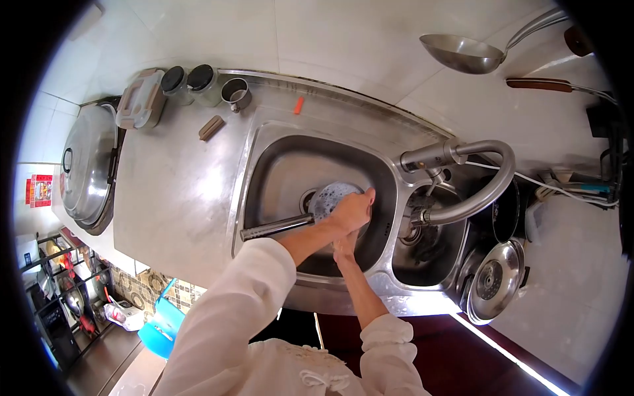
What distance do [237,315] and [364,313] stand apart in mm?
268

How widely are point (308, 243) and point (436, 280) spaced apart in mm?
548

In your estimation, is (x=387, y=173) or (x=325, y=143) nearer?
(x=387, y=173)

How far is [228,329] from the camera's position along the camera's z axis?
177 mm

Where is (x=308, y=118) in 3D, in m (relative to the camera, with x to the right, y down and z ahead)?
(-0.043, -0.236, 0.485)

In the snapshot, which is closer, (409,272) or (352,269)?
(352,269)

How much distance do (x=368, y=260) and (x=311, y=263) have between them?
487 mm

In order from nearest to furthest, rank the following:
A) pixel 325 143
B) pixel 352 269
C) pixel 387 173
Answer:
pixel 352 269 → pixel 387 173 → pixel 325 143

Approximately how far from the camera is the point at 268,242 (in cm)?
29.3

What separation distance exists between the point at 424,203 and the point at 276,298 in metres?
0.607

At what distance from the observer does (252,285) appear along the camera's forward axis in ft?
0.759

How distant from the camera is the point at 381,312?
1.211 feet

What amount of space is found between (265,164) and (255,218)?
0.547 ft

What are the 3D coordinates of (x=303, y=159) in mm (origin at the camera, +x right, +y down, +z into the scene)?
(-72, -168, 652)

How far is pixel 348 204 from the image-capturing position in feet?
1.373

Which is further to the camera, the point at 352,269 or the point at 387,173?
the point at 387,173

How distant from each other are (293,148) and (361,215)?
341mm

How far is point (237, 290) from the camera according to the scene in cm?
21.2

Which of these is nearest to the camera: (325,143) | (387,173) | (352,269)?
(352,269)

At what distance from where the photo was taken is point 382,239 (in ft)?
1.875

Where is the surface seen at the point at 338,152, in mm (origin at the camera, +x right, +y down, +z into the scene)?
(45, -193, 659)

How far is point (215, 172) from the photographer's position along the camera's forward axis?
0.457m

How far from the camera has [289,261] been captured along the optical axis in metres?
0.273
